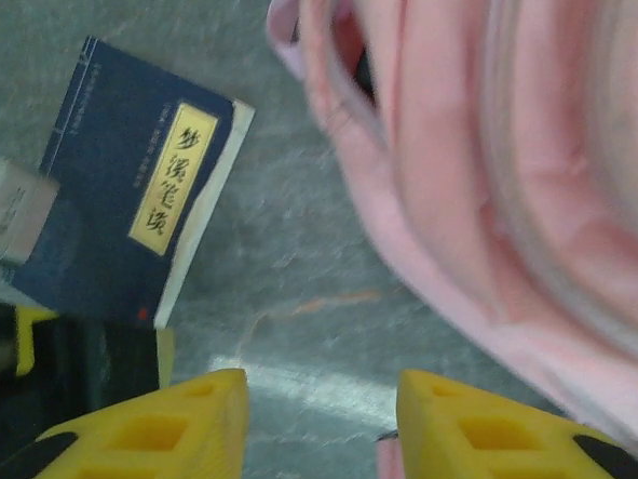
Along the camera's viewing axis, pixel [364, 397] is 25.3 centimeters out.
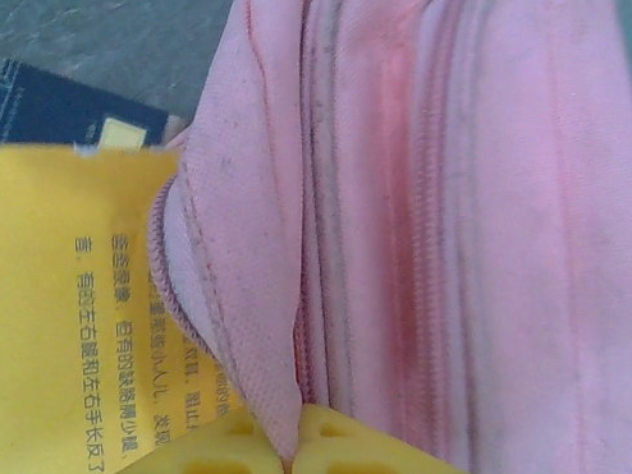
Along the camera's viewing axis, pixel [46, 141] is 31.9 centimeters out.
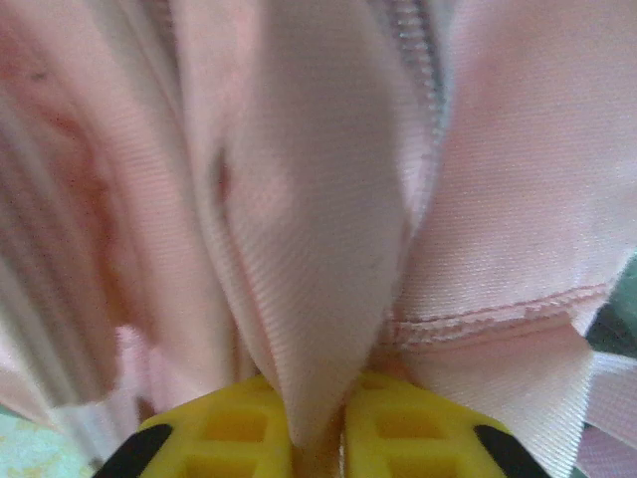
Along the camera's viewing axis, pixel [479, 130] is 7.8 centimeters out.
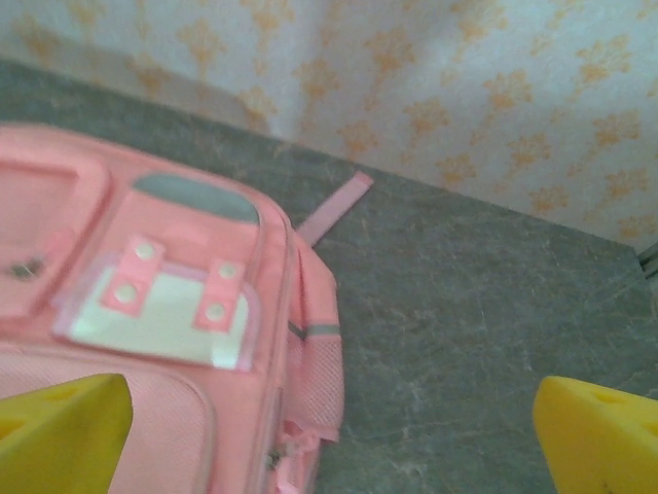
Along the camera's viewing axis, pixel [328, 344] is 33.5 centimeters out.
